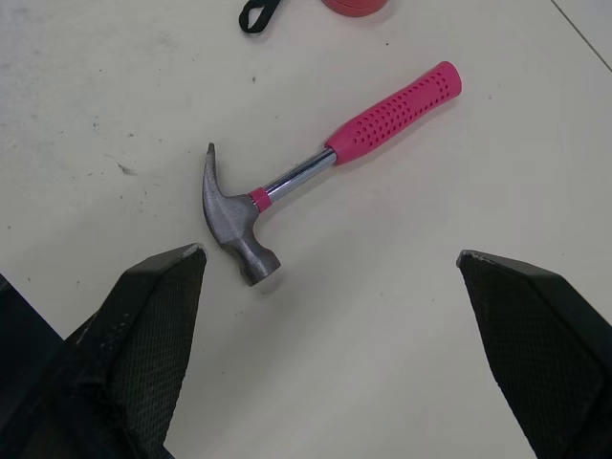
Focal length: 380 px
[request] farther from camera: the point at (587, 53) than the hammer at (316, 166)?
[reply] Yep
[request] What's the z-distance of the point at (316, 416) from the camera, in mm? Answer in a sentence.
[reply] The point at (316, 416) has a depth from the camera of 196 millimetres.
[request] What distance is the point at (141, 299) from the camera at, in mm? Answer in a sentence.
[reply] From where the picture was taken, the point at (141, 299) is about 66 millimetres away.
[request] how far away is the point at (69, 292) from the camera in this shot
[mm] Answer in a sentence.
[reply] The point at (69, 292) is at a depth of 179 millimetres.
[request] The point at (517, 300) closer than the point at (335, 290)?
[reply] Yep
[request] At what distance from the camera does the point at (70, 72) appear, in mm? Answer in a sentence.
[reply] The distance from the camera to the point at (70, 72) is 194 millimetres.
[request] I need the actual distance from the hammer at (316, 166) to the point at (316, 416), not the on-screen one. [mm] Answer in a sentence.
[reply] The 3D distance between the hammer at (316, 166) and the point at (316, 416) comes to 134 millimetres.
